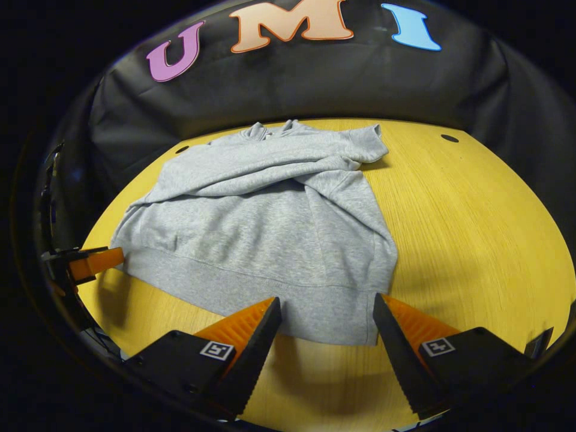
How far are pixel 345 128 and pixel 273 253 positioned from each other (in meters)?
0.415

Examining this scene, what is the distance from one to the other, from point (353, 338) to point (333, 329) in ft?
0.059

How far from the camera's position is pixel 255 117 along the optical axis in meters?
0.562

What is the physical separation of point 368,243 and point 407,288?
6.4 cm

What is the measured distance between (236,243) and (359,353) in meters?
0.178

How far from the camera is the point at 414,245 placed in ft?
0.539

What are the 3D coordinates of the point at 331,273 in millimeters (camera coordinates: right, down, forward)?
(36, 57, 157)

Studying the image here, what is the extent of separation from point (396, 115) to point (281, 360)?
688mm

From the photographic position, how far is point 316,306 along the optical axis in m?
0.143

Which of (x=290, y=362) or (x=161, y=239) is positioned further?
(x=161, y=239)

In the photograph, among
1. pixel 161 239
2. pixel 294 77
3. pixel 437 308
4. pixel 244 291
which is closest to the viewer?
pixel 437 308

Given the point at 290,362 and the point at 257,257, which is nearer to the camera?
the point at 290,362

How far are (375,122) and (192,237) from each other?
0.557 meters

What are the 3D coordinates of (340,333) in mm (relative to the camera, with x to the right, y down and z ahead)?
(36, 106, 121)

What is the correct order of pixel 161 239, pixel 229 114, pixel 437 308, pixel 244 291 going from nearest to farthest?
pixel 437 308
pixel 244 291
pixel 161 239
pixel 229 114

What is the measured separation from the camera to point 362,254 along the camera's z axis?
0.167 metres

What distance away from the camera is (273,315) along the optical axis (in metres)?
0.123

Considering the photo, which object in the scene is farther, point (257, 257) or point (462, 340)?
point (257, 257)

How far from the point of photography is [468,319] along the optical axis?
88 millimetres

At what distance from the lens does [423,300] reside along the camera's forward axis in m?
0.121

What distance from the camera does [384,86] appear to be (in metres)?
0.395

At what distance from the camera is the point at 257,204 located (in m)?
0.259

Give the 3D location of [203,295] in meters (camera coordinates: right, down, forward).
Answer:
(-0.093, 0.092, 0.174)
